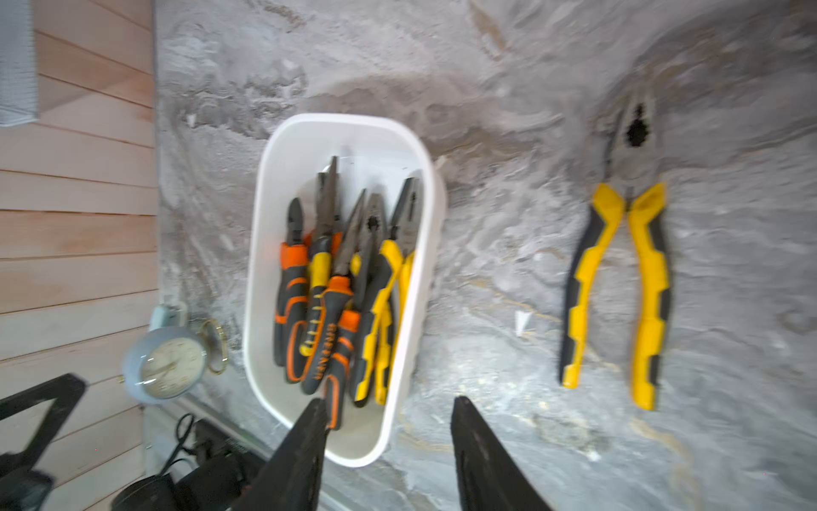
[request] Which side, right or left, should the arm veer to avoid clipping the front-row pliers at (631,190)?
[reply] Left.
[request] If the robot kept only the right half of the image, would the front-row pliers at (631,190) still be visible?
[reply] Yes.
